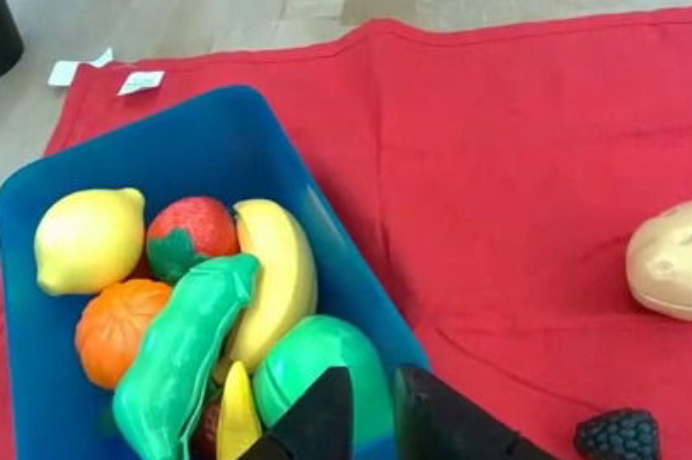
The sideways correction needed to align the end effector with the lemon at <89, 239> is 10.4 cm left.
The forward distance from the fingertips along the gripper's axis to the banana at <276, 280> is 12.3 cm.
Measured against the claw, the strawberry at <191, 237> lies left.
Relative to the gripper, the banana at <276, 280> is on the left.
